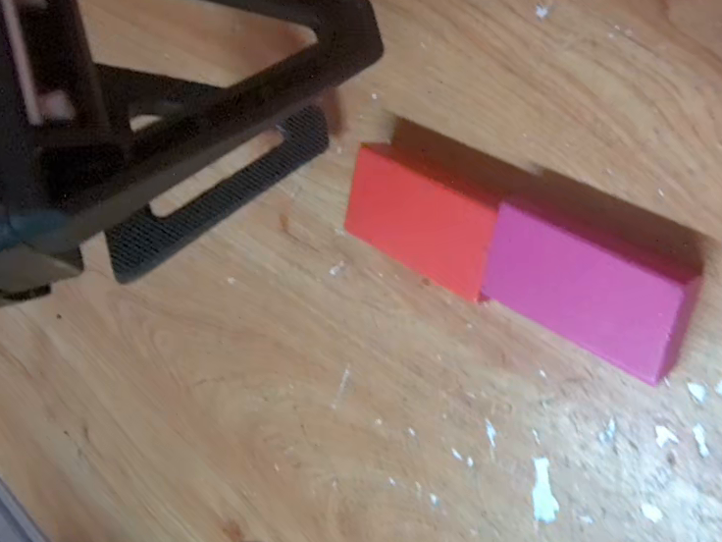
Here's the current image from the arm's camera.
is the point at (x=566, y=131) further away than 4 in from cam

Yes

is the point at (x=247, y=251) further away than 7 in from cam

Yes

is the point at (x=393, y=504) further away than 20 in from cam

No

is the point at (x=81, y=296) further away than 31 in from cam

No

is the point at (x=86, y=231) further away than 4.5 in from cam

Yes

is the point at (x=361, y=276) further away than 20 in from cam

No

